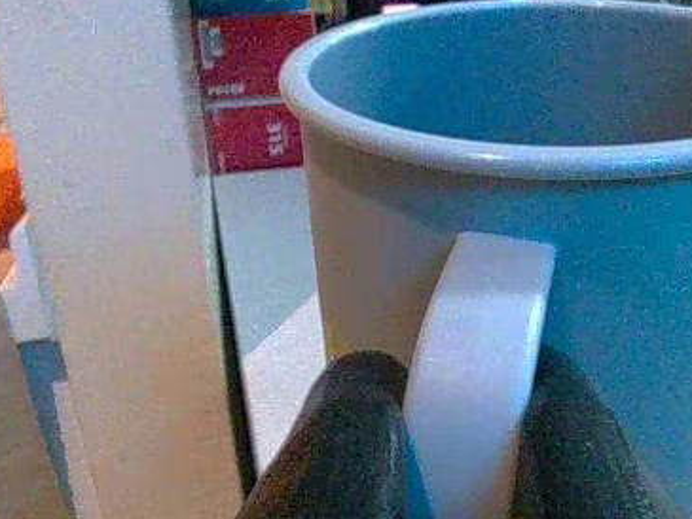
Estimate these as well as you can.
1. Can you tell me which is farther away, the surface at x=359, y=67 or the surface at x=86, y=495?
The surface at x=86, y=495
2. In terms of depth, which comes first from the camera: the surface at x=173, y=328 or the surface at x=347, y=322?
The surface at x=347, y=322
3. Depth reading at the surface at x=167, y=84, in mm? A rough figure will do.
403 mm
